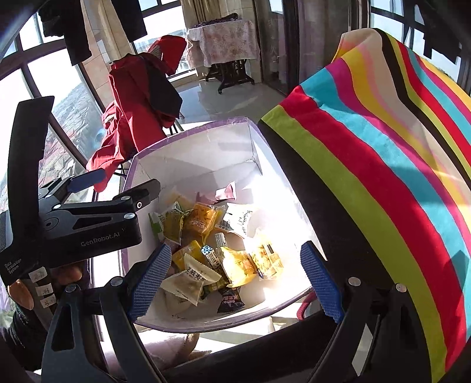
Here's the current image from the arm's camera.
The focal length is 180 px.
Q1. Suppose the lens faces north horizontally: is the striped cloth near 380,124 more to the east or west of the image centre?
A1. East

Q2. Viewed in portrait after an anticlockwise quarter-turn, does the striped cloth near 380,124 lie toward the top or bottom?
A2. Top

